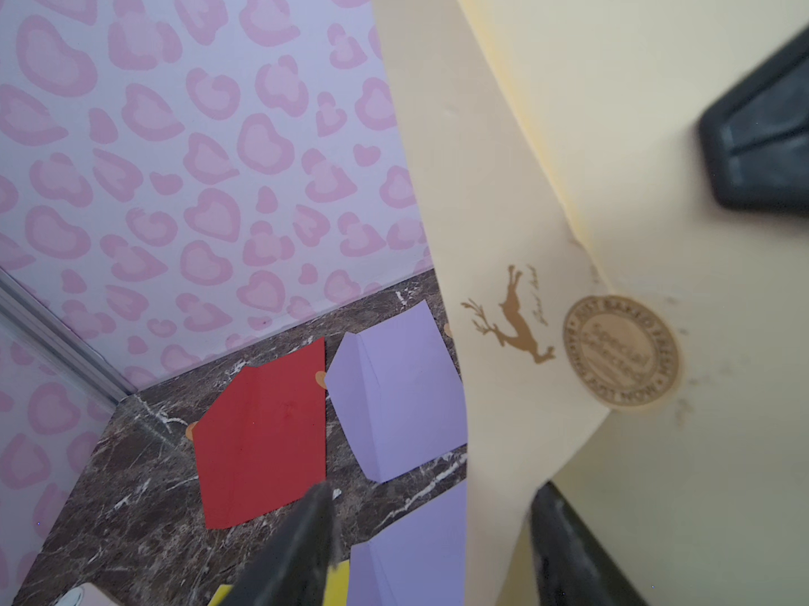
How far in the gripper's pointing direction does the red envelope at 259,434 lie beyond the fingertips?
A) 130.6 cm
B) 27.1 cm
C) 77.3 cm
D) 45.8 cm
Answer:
B
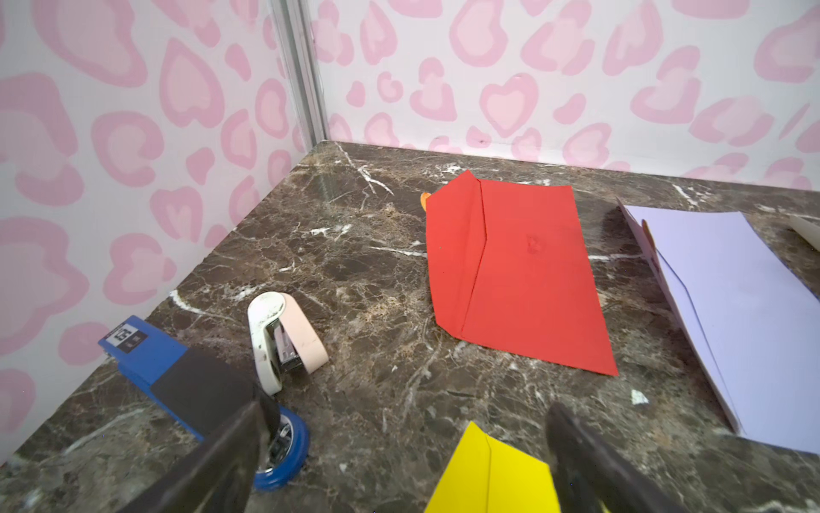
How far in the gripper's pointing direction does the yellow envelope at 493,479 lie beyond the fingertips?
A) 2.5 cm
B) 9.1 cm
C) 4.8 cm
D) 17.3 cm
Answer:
A
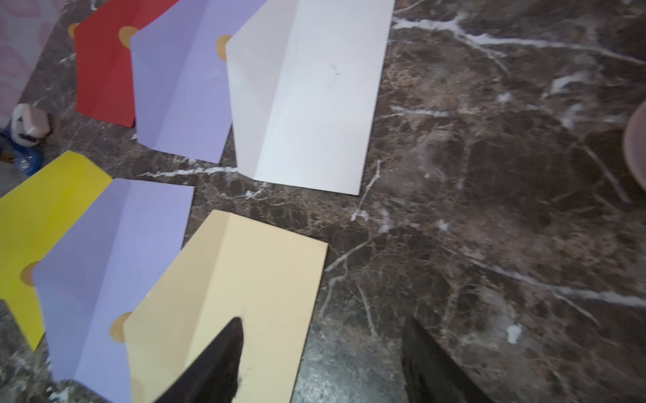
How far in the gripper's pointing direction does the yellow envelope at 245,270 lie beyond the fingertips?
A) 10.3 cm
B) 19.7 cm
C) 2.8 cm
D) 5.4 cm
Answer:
A
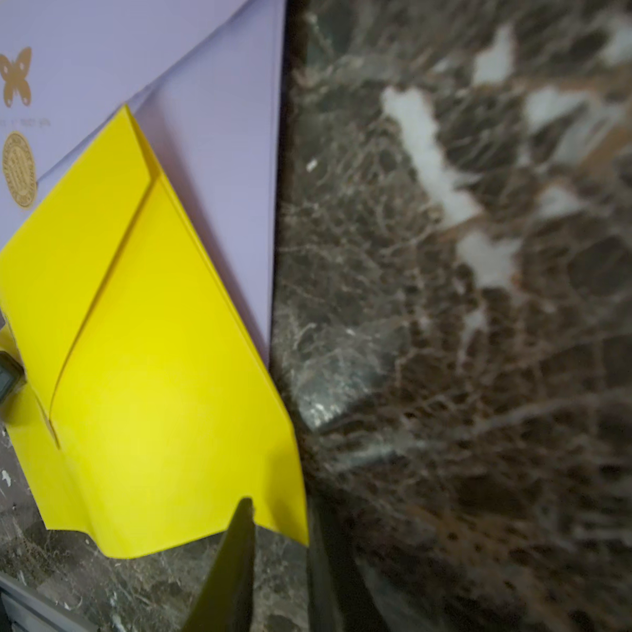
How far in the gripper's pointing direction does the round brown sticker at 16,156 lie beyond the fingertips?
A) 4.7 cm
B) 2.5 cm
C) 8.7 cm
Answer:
C
